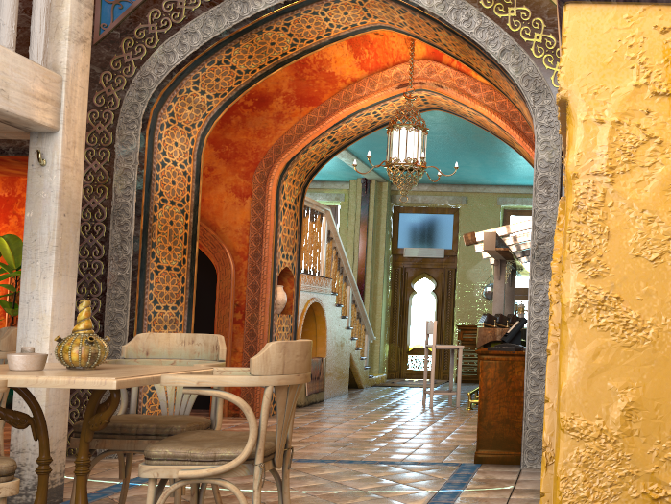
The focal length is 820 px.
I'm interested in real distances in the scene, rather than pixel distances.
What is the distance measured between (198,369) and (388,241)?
14486 millimetres

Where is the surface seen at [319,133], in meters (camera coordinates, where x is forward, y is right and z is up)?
(11.36, -0.20, 1.54)

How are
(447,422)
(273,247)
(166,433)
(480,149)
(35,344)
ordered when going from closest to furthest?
1. (166,433)
2. (35,344)
3. (447,422)
4. (273,247)
5. (480,149)

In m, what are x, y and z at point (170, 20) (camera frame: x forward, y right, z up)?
(8.44, -1.46, 2.11)

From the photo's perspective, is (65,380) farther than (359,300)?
No

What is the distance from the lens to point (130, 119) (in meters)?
8.36

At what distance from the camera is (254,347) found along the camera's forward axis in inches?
445

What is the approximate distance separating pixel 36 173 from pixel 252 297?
538cm

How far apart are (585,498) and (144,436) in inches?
150

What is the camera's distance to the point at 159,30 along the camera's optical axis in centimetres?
845

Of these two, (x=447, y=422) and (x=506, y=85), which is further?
(x=447, y=422)

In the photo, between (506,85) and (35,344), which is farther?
(506,85)

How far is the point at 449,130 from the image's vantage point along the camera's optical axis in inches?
532

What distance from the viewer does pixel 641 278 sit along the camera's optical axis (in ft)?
5.07

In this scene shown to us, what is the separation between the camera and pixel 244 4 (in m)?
8.14

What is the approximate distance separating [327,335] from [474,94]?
4.92 m

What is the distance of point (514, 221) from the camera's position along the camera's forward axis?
722 inches

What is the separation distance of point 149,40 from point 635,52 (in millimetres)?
7404

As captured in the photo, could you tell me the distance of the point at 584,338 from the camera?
5.14 feet

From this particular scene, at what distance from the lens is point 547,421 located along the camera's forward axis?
1.65 meters

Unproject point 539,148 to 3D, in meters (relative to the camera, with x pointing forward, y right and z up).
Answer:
(7.25, 1.78, 0.95)

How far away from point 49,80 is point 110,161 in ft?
7.98

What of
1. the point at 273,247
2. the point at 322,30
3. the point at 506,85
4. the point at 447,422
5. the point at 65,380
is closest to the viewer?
the point at 65,380
